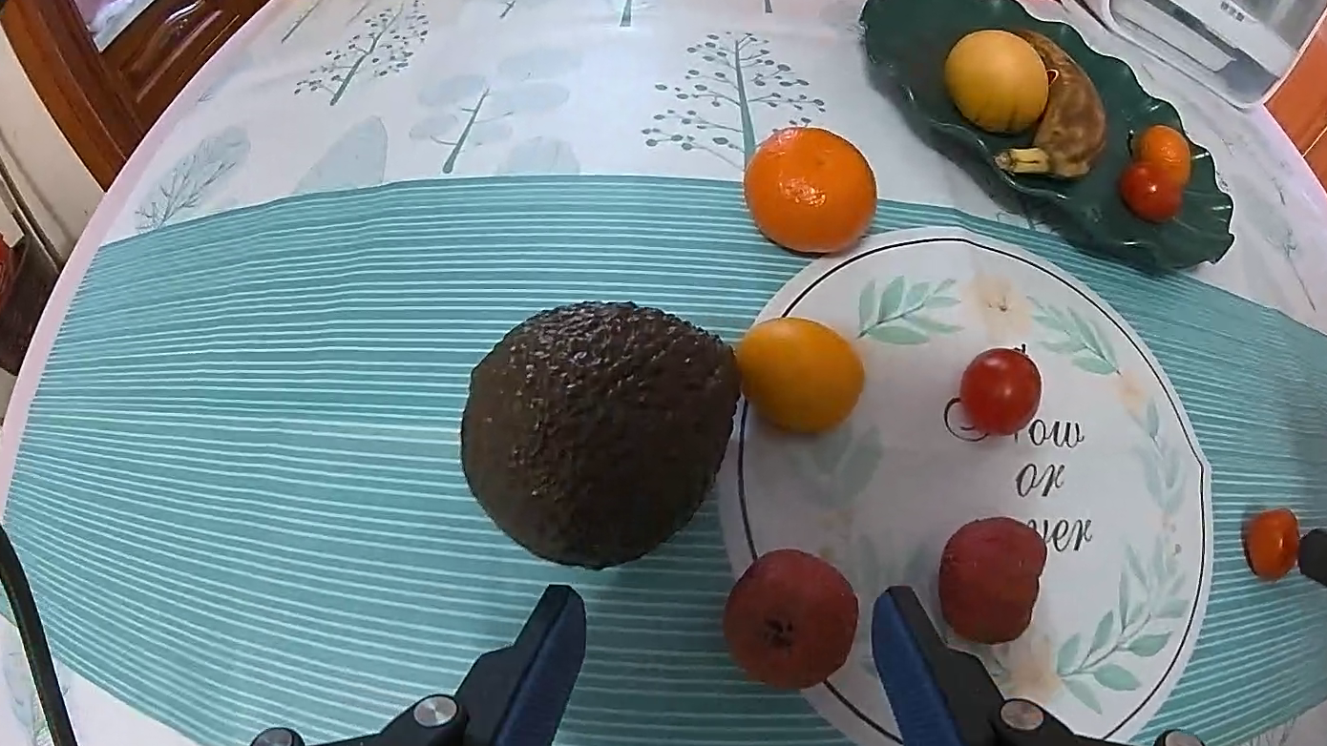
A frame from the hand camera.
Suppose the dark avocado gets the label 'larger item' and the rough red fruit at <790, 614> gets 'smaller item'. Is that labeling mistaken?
no
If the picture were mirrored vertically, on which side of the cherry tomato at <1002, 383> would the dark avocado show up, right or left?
left
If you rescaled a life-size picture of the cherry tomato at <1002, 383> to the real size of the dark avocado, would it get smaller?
no
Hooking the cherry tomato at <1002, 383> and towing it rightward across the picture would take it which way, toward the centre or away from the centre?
away from the centre
